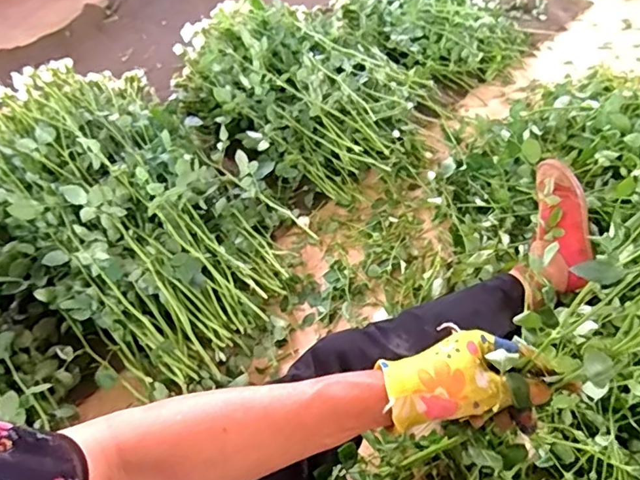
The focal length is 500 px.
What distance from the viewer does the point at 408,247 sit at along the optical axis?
2.953 ft

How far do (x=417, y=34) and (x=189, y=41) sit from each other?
0.543m

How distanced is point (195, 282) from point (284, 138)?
1.188 ft

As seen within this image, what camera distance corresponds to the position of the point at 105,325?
79.6 cm

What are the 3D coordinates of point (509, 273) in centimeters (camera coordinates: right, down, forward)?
(29.7, 5.2, 76.2)

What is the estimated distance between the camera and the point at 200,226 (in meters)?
0.864

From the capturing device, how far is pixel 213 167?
0.976 metres

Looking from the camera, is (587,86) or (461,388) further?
(587,86)

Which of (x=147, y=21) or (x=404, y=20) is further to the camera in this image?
(x=147, y=21)

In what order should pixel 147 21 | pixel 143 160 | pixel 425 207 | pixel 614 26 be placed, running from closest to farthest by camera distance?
pixel 143 160, pixel 425 207, pixel 614 26, pixel 147 21

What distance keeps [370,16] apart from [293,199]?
0.579 metres

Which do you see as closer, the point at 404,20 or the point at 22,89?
the point at 22,89

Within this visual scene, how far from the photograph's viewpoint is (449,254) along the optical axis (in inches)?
34.14

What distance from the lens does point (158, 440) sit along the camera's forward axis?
34.7 cm

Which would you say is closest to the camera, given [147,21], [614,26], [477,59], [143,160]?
[143,160]

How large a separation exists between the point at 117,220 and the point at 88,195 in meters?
0.056

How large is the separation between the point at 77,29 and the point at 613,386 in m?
1.618

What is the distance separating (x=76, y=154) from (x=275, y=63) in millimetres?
442

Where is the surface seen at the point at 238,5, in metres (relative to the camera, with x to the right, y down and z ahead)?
(-0.186, -0.540, 1.170)

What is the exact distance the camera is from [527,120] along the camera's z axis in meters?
0.920

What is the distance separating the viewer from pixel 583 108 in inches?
36.79

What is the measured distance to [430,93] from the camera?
1.109 meters

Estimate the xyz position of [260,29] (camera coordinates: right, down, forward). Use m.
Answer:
(-0.126, -0.449, 1.080)
